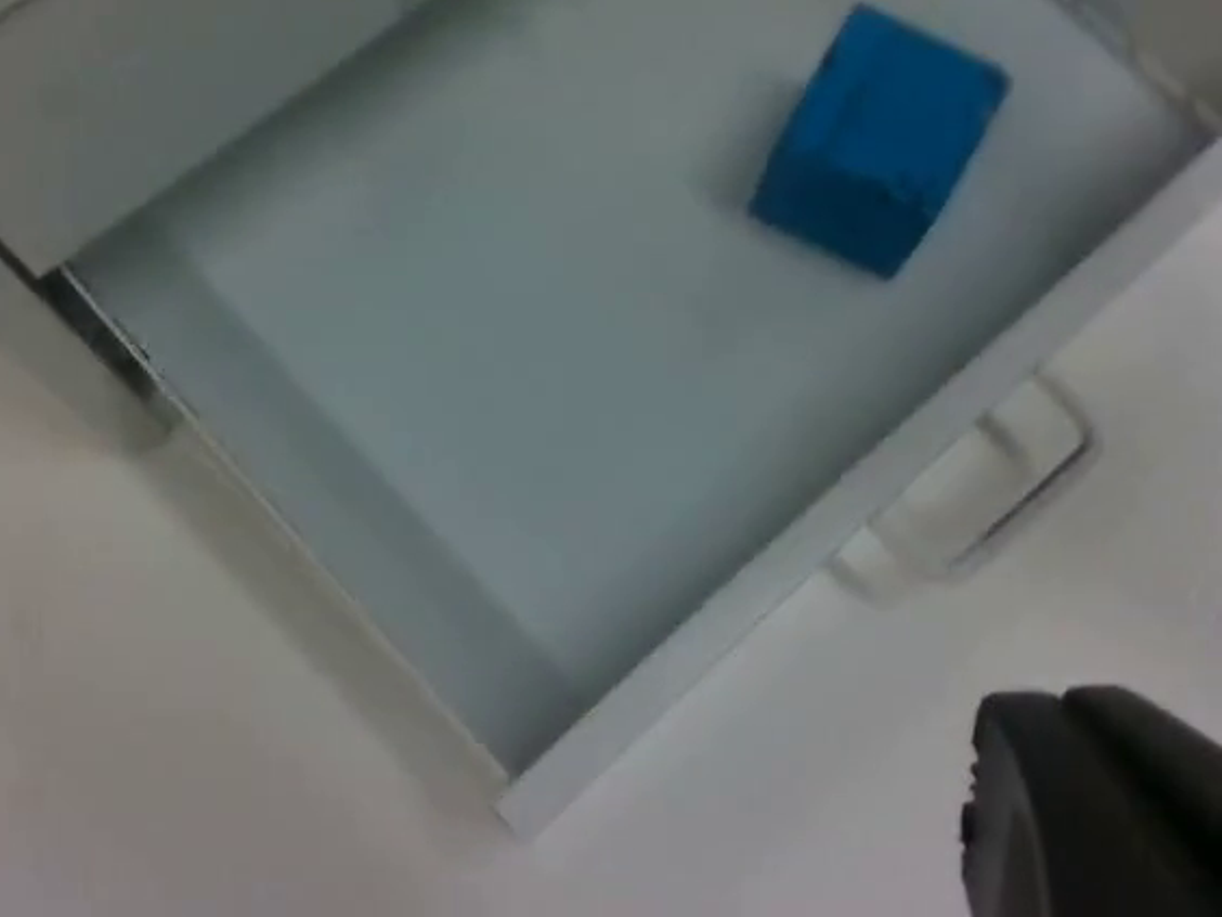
Q: I'm curious how long the block is. A rough figure will do.
A: Approximately 7 centimeters
Q: how wide the block is? A rough figure will do.
A: Approximately 5 centimeters
Q: At what distance from the camera does the block appear? A rough figure will do.
A: Approximately 36 centimeters
Q: Find the distance between the open drawer and the camera. A rough figure will do.
A: Approximately 40 centimeters
